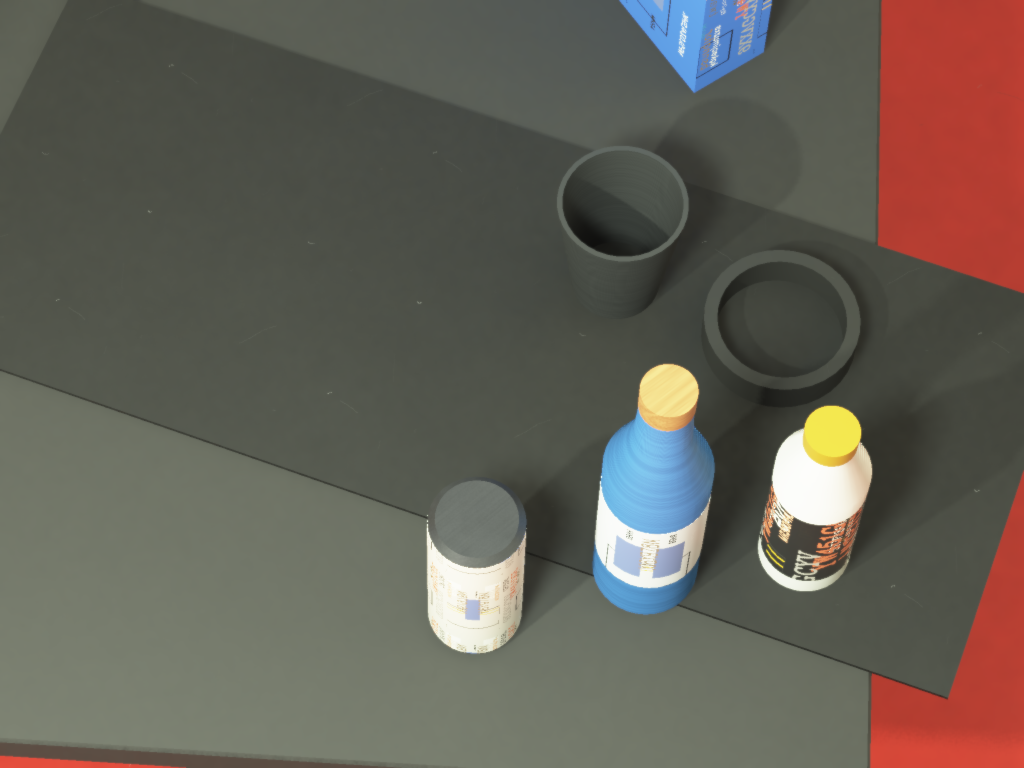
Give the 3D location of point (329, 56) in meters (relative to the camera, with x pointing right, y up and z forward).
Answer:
(-0.112, 0.201, 2.076)

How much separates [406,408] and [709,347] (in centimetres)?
18.0

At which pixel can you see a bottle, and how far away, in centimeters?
(654, 498), 178.2 centimeters

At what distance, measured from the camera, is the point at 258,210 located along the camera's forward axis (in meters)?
2.025

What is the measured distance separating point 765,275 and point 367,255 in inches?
9.34

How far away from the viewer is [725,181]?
2043mm

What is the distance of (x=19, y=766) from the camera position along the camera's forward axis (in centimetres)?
251.9

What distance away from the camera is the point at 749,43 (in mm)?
2059

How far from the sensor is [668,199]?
1952mm

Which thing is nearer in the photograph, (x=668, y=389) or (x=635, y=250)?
(x=668, y=389)

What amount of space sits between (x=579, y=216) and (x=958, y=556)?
29.5cm

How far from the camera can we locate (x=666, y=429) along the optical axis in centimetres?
172.8

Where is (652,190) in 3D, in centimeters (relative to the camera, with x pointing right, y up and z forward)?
(8.2, 11.2, 196.1)

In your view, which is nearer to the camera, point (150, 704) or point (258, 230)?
point (150, 704)

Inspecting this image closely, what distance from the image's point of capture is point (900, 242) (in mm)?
2726

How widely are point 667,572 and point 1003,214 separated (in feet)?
3.149

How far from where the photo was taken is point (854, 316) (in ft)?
6.477

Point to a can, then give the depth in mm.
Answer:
(475,564), 1789 mm

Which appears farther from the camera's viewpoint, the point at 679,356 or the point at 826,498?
the point at 679,356
